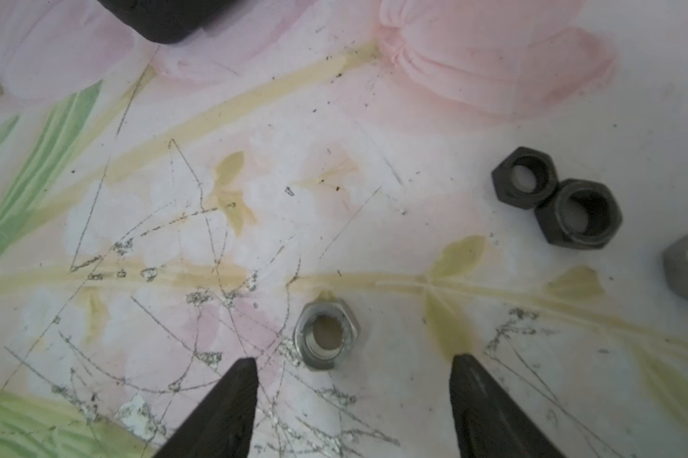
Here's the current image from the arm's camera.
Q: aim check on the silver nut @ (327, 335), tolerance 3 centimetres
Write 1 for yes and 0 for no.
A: 1
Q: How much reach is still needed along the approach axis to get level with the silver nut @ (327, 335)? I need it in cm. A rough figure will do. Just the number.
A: 3
